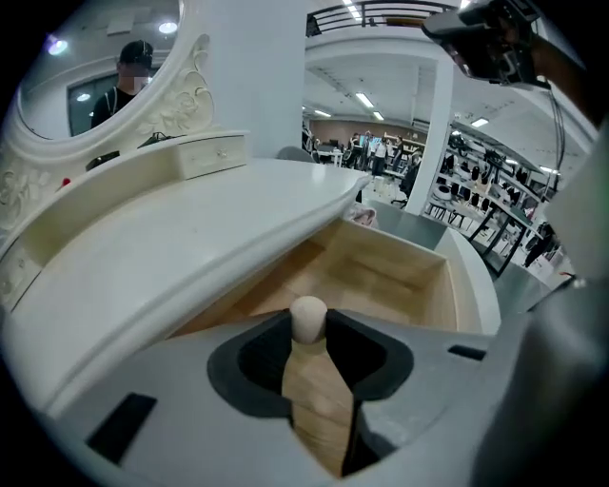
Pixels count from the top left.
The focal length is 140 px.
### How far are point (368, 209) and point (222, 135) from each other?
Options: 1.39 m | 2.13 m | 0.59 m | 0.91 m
0.59 m

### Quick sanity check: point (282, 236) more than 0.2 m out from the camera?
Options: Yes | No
No

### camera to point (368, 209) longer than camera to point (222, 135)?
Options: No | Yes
Yes

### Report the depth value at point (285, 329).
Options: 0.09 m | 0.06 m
0.09 m

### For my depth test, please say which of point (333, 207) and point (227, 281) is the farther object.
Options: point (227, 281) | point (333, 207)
point (333, 207)

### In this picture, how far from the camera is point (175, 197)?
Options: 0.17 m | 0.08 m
0.17 m

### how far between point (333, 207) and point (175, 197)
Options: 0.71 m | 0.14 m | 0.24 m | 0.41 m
0.24 m

